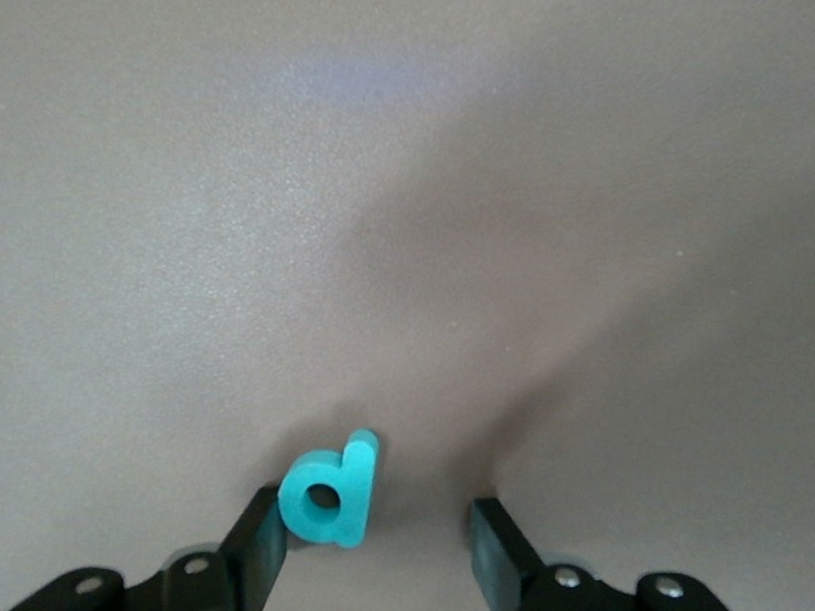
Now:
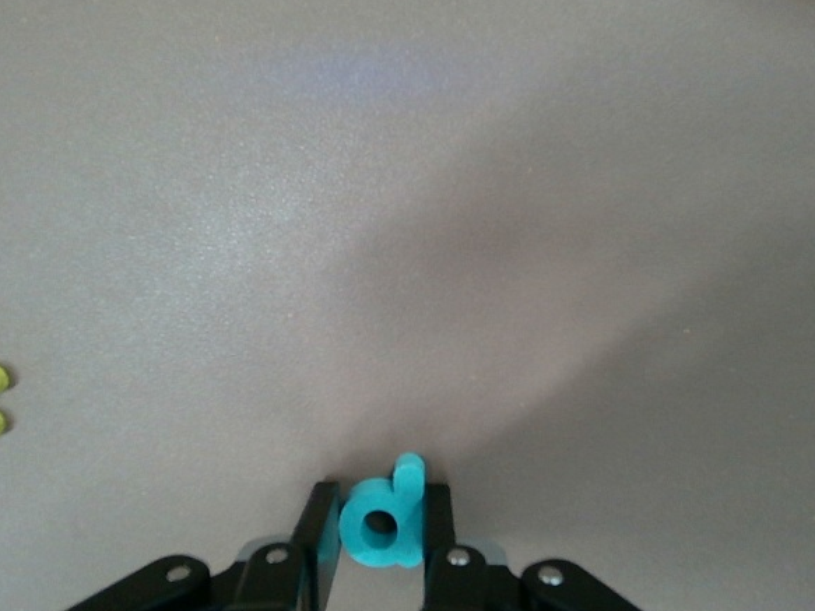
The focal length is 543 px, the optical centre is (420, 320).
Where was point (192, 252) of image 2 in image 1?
[152, 233]
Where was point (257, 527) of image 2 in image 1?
[228, 517]
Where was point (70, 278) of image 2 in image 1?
[31, 264]
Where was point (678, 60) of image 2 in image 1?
out of view
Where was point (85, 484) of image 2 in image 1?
[55, 474]
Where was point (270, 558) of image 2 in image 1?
on the gripper
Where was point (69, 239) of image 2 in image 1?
[28, 223]
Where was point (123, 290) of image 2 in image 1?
[85, 274]
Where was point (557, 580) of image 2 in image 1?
on the gripper
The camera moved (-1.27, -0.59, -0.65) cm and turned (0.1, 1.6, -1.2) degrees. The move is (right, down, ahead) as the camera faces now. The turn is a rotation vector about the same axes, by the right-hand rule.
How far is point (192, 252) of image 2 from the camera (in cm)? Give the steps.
Match in image 1: (152, 233)
Lens distortion: small
Without the rotation = (152, 233) rotated by (-0.1, -1.6, 1.2) degrees = (135, 227)
Parallax in x = 135 - 192 = -57 px
Pixels from centre = 135 - 420 = -285 px
Depth = (focal length * move right - pixels from centre * move ahead) / parallax = (543 * (-1.27) - (-285) * (-0.65)) / (-57) = (-689.61 - 185.25) / (-57) = -874.86 / (-57) = 15.3 cm
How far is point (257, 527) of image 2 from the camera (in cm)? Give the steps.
Match in image 1: (228, 517)
Lens distortion: small
Without the rotation = (228, 517) rotated by (-0.1, -1.6, 1.2) degrees = (206, 516)
Parallax in x = 206 - 257 = -51 px
Pixels from centre = 206 - 420 = -214 px
Depth = (focal length * move right - pixels from centre * move ahead) / parallax = (543 * (-1.27) - (-214) * (-0.65)) / (-51) = (-689.61 - 139.1) / (-51) = -828.71 / (-51) = 16.2 cm
